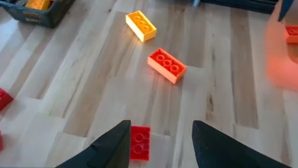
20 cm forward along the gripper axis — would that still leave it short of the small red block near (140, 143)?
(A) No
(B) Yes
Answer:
A
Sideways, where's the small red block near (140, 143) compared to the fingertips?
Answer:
left by 2.0 cm
